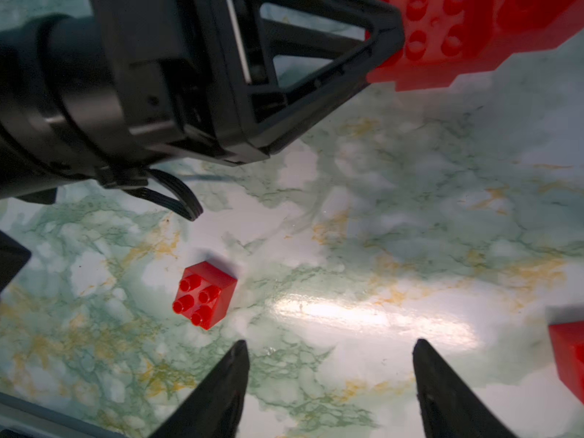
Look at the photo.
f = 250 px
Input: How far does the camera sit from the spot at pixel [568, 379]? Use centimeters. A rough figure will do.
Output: 12 centimeters
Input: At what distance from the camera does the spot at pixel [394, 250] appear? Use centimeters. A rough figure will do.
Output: 15 centimeters
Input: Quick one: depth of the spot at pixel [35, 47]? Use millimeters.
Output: 95 millimeters
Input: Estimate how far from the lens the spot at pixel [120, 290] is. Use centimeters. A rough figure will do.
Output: 23 centimeters
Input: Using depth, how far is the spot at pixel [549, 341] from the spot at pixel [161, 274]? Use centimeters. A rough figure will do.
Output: 27 centimeters
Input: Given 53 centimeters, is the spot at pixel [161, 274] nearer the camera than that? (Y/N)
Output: Y
